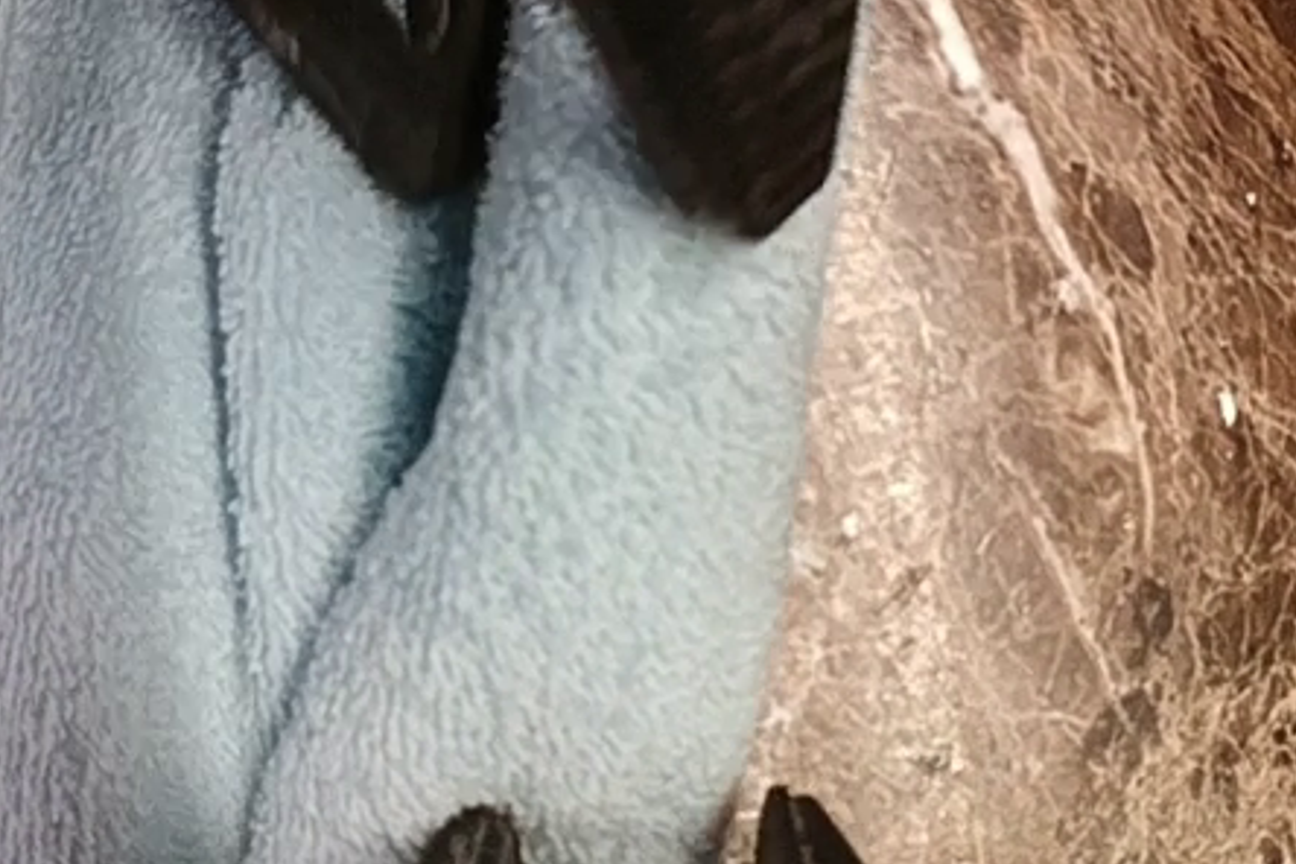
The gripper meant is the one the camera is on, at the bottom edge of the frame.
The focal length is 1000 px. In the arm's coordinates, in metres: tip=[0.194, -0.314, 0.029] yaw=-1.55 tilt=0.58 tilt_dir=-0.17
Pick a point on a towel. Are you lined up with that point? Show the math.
Towel: at (80, 486)
Going straight down, the gripper lands at: (636, 843)
Offset right in the picture: about -0.059 m
Offset up in the picture: about 0.037 m
Picture right, in the arm's axes = (cos(yaw), sin(yaw)) = (cos(-1.55), sin(-1.55)) = (0.021, -1.000)
Picture up, in the arm's axes = (-sin(yaw), cos(yaw)) = (1.000, 0.021)
Move = offset right * picture right + offset up * picture up = -0.059 * (0.021, -1.000) + 0.037 * (1.000, 0.021) = (0.036, 0.060) m
New position = tip + move = (0.194, -0.314) + (0.036, 0.060) = (0.230, -0.254) m
Distance to move = sqrt(0.036^2 + 0.060^2) = 0.070 m
Lined up (within 0.02 m)? 0.070 >= 0.02, so no
